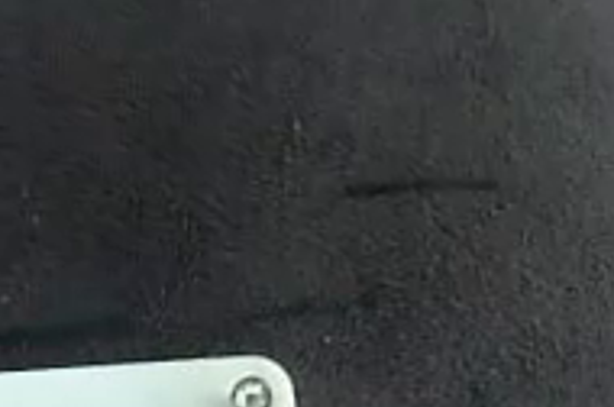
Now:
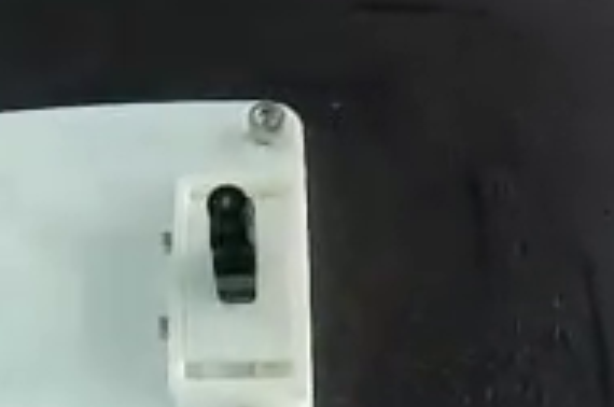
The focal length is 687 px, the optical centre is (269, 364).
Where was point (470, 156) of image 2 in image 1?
[475, 386]
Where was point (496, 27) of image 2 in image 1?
[501, 205]
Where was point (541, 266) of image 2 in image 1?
out of view
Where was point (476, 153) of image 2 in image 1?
[482, 381]
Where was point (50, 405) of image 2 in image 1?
out of view
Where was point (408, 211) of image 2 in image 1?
out of view
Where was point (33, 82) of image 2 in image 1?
out of view
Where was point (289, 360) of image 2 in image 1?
out of view
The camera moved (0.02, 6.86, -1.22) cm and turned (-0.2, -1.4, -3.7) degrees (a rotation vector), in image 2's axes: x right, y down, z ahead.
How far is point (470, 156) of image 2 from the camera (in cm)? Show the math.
Same point in image 1: (475, 386)
Lens distortion: too large to triangulate
Depth by eye: about 18.5 cm
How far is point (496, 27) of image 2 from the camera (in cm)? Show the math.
Same point in image 1: (501, 205)
Lens distortion: too large to triangulate
Depth by eye: about 19.7 cm
